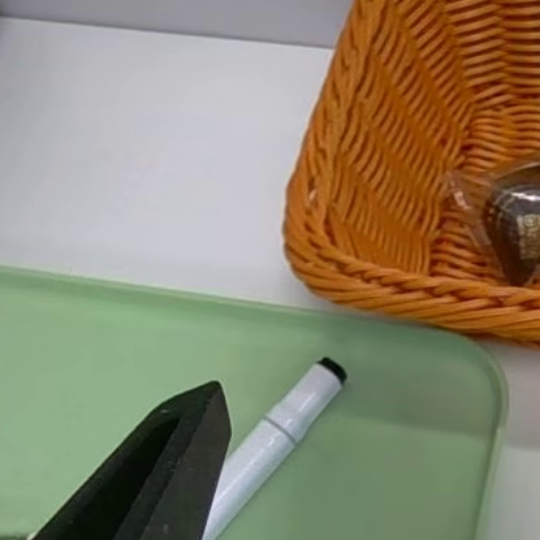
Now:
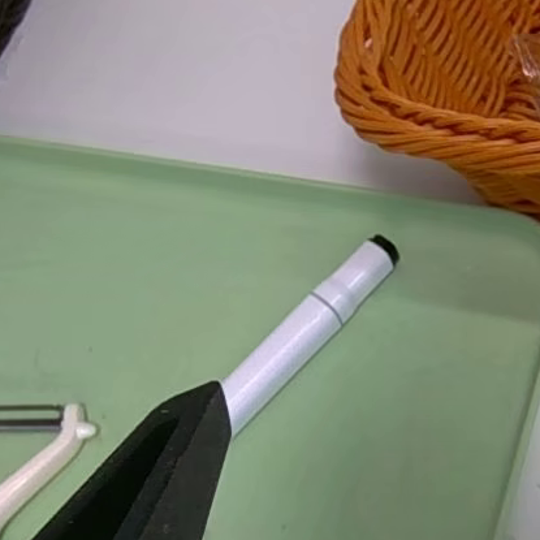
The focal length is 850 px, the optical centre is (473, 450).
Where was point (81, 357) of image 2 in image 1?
[39, 482]
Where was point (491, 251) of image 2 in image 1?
[433, 366]
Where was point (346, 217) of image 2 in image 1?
[293, 337]
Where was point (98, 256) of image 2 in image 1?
[49, 379]
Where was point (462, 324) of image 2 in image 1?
[409, 439]
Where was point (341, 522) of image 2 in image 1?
out of view
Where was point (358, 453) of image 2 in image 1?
out of view
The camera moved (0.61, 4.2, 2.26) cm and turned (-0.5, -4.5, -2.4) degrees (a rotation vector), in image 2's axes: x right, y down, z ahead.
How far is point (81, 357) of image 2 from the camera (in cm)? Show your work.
Same point in image 1: (39, 482)
Lens distortion: small
Without the rotation = (39, 482) rotated by (0.5, 4.5, 2.4) degrees = (119, 457)
Shift in y = 457 - 357 = 100 px
Pixels from centre = 457 - 450 = 7 px
Depth = (focal length * move down - pixels from centre * move ahead) / shift = (850 * 4.2 - 7 * 2.26) / 100 = (3570 - 15.82) / 100 = 3554.18 / 100 = 35.5 cm
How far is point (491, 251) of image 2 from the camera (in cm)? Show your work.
Same point in image 1: (433, 366)
Lens distortion: small
Without the rotation = (433, 366) rotated by (0.5, 4.5, 2.4) degrees = (503, 358)
Shift in y = 358 - 251 = 107 px
Pixels from centre = 358 - 450 = -92 px
Depth = (focal length * move down - pixels from centre * move ahead) / shift = (850 * 4.2 - (-92) * 2.26) / 107 = (3570 - (-207.92)) / 107 = 3777.92 / 107 = 35.3 cm
